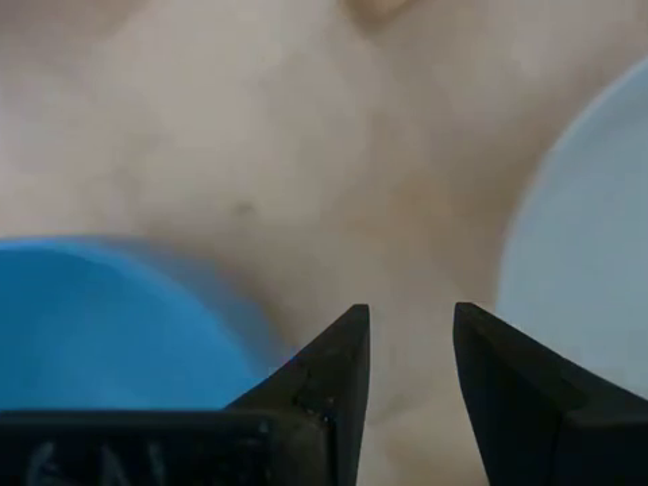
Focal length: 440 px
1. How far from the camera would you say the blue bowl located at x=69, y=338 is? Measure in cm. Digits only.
21.7
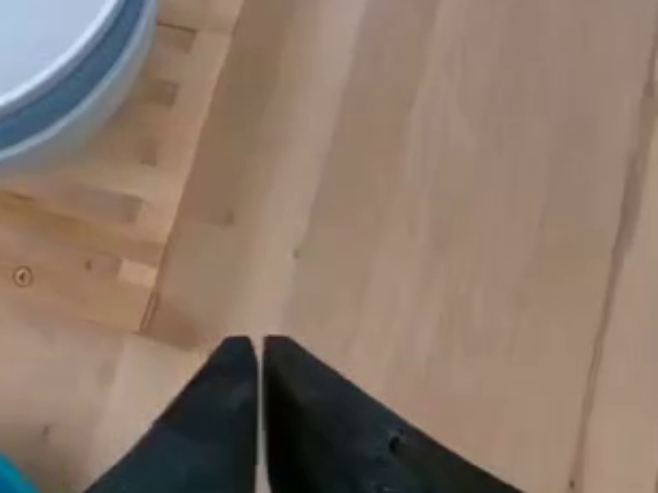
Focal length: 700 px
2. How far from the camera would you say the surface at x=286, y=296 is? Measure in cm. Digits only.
45.0
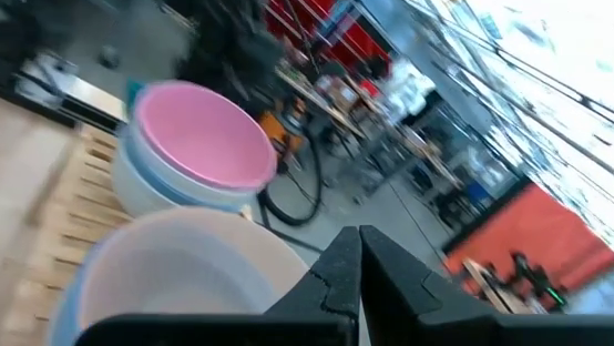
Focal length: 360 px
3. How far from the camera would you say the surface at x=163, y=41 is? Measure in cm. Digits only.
358.4
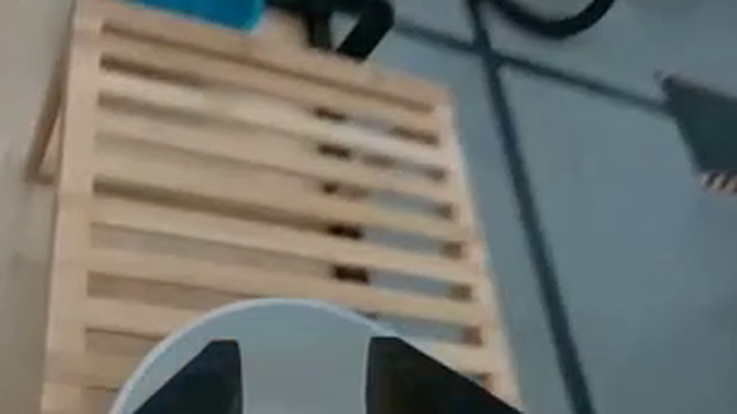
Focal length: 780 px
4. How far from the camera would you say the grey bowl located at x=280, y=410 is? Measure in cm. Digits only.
33.8
